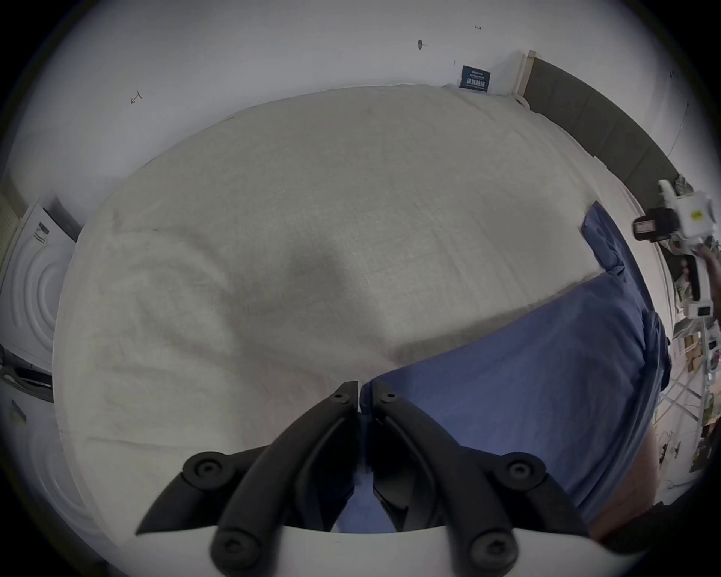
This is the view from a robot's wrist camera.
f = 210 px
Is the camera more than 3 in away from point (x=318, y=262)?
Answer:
yes
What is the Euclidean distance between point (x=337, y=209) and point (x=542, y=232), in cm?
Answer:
26.5 cm
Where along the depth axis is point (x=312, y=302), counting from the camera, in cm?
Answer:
17.1 cm
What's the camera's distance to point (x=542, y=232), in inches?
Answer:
8.3 in
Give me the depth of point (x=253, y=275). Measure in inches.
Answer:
7.1 in
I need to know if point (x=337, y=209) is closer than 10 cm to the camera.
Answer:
no
